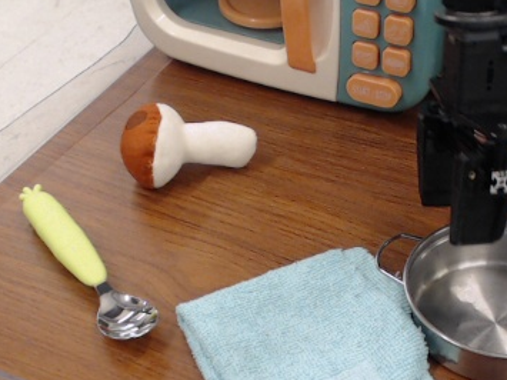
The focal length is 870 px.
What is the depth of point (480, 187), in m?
0.416
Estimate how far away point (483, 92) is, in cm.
42.0
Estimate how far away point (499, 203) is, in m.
0.432
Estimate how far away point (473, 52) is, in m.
0.410
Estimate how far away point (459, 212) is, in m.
0.427
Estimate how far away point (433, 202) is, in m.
0.489
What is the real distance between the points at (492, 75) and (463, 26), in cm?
2.9
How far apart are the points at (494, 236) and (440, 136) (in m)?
0.068
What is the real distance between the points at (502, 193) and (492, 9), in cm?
8.5
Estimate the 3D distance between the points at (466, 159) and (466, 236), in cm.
4.1
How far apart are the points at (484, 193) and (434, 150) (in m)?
0.066
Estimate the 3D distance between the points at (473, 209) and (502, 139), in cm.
4.7
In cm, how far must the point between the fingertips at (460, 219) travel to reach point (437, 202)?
2.6
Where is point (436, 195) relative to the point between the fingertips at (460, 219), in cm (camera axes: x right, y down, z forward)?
-1.0, -1.5, 2.0
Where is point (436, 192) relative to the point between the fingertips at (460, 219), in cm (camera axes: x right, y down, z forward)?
-1.0, -1.7, 1.9
